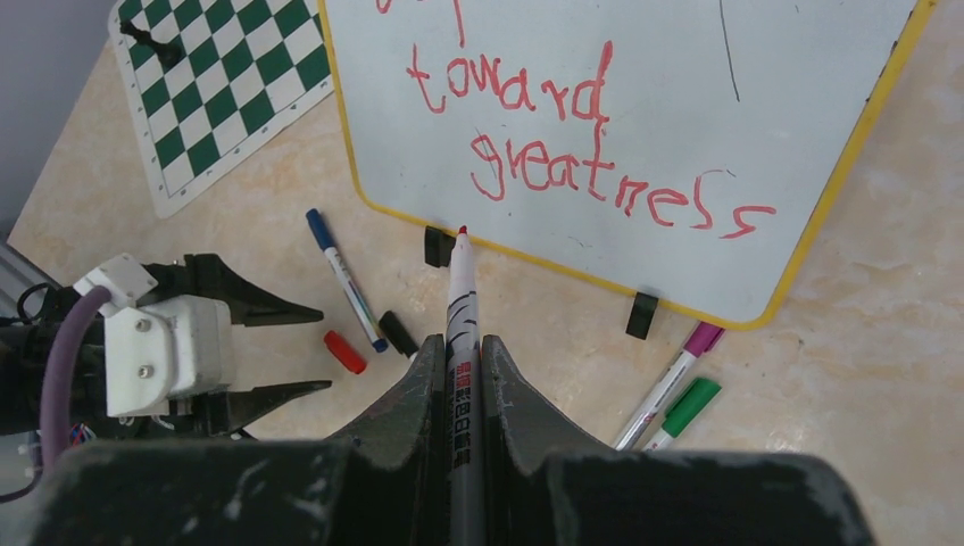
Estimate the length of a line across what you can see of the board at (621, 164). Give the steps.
Physical size ≈ 30.1 cm
Edges: (351, 164), (852, 164)
Size in pixels = 852 - 351 = 501 px
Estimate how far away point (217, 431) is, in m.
0.262
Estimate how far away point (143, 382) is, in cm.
20.3
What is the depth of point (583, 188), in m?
0.280
